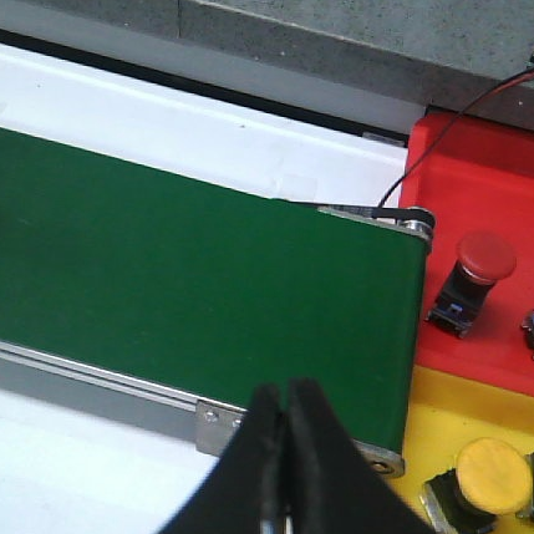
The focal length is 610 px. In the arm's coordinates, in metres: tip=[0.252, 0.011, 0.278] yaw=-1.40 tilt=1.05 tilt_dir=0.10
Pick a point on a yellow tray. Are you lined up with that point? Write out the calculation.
Yellow tray: pixel (484, 410)
Spot straight below the gripper: below the picture
Gap right in the picture ≈ 0.154 m
Gap up in the picture ≈ 0.129 m
Picture right, in the arm's axes = (cos(yaw), sin(yaw)) = (cos(-1.40), sin(-1.40)) = (0.170, -0.985)
Picture up, in the arm's axes = (-sin(yaw), cos(yaw)) = (0.985, 0.170)
Move = gap right × picture right + gap up × picture up = 0.154 × (0.170, -0.985) + 0.129 × (0.985, 0.170) = (0.153, -0.130) m
New position = tip + move = (0.252, 0.011) + (0.153, -0.130) = (0.405, -0.119) m
Length of the move = √(0.153² + (-0.130)²) = 0.201 m
Lined up (within 0.02 m)? 0.201 ≥ 0.02, so no
